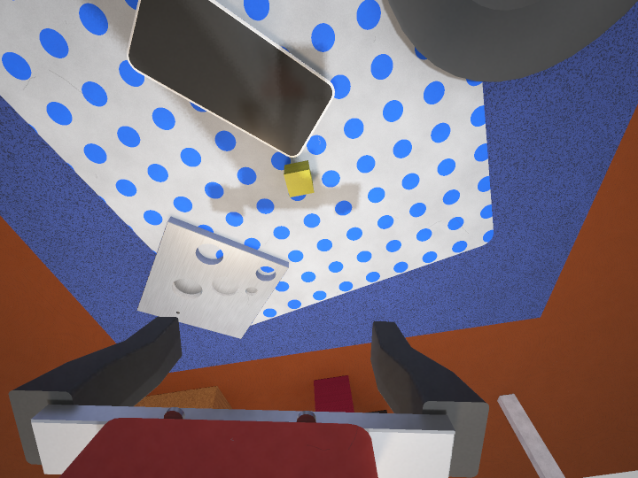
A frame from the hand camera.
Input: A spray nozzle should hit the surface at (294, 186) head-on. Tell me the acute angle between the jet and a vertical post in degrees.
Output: 0
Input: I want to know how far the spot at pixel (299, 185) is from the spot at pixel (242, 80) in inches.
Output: 3.6
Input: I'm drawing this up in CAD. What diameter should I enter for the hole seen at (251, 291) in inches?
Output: 0.6
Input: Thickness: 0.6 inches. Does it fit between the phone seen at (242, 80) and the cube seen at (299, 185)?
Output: No.
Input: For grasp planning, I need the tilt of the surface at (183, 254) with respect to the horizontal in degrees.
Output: 0
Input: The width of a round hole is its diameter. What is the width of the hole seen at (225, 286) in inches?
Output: 1.2
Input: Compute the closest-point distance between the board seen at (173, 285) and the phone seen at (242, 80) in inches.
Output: 4.5
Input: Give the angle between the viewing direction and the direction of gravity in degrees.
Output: 35
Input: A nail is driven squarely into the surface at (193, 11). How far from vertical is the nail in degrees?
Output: 0
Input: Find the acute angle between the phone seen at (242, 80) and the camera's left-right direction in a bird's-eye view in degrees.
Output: 32
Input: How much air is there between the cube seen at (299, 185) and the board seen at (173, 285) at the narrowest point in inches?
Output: 3.4
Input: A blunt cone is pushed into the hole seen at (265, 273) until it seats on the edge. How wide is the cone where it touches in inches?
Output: 0.9
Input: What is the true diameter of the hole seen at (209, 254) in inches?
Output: 1.1
